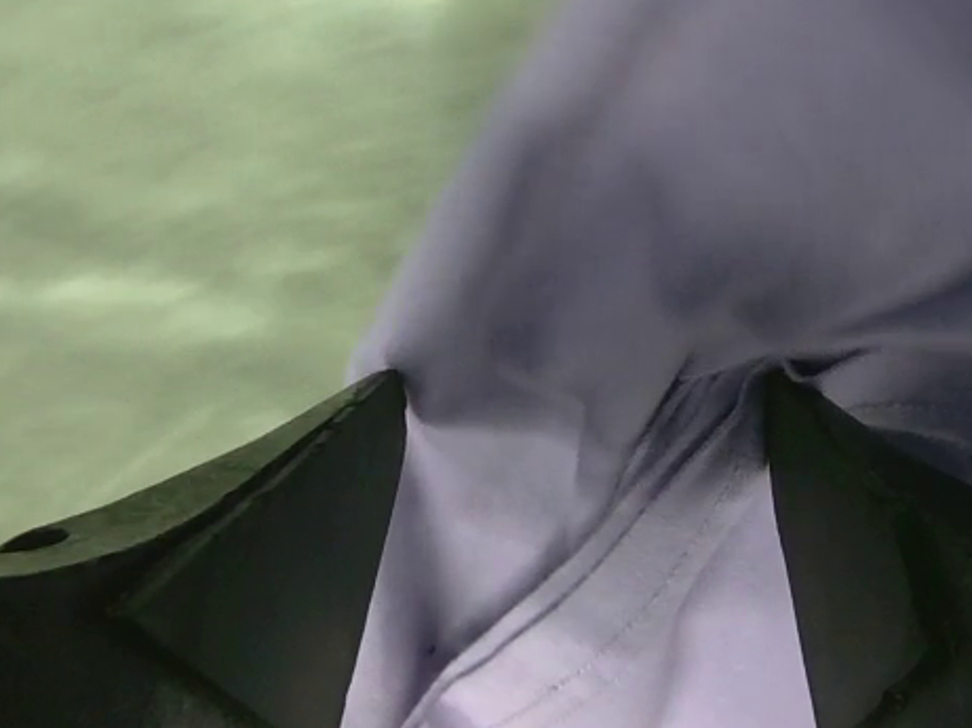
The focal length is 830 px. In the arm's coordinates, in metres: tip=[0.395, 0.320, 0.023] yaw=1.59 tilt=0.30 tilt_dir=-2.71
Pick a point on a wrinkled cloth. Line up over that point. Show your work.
Wrinkled cloth: pixel (892, 119)
Going straight down, the gripper lands at: (581, 387)
Error right in the image ≈ 0.046 m
Error up in the image ≈ 0.053 m
Image right, in the arm's axes = (cos(yaw), sin(yaw)) = (cos(1.59), sin(1.59)) = (-0.019, 1.000)
Image up, in the arm's axes = (-sin(yaw), cos(yaw)) = (-1.000, -0.019)
Move = error right × image right + error up × image up = 0.046 × (-0.019, 1.000) + 0.053 × (-1.000, -0.019) = (-0.054, 0.045) m
Target = tip + move = (0.395, 0.320) + (-0.054, 0.045) = (0.341, 0.365) m
Length of the move = √((-0.054)² + 0.045²) = 0.070 m
Lined up to begin with (within 0.02 m)? 0.070 ≥ 0.02, so no
